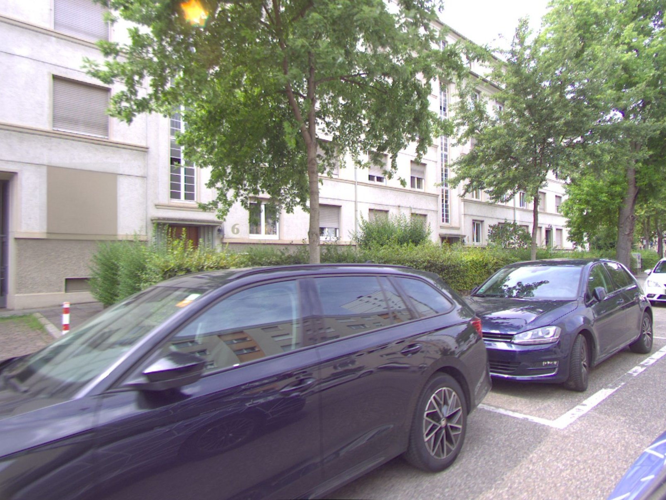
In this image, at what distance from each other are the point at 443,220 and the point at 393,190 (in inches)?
207

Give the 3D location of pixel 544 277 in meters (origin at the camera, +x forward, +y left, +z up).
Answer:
(7.55, -3.83, -0.48)

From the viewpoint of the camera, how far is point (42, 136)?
1220cm

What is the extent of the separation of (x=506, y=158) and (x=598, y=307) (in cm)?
1093

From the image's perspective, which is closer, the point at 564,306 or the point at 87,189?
the point at 564,306

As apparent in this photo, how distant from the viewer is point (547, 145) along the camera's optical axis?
1442cm

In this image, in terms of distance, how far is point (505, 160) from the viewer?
1486cm

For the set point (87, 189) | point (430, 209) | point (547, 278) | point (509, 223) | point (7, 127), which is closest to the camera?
point (547, 278)

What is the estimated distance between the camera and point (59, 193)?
1264 centimetres

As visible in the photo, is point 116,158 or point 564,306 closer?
point 564,306

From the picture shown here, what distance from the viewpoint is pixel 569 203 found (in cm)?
2446

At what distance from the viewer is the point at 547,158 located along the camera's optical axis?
14274 mm

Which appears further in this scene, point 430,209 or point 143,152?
point 430,209

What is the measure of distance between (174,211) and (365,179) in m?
10.0

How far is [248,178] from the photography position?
10.3 meters

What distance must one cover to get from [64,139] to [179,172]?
3835 mm

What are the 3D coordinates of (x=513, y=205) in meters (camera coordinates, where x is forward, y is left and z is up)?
(32.20, -14.01, 3.32)

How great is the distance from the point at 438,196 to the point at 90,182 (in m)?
19.0

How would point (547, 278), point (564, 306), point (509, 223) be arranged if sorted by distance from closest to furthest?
1. point (564, 306)
2. point (547, 278)
3. point (509, 223)

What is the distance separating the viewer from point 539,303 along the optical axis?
489 cm

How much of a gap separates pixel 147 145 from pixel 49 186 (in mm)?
3238

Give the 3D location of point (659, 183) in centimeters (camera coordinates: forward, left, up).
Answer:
(2350, -1839, 361)

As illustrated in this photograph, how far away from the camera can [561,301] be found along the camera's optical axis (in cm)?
484
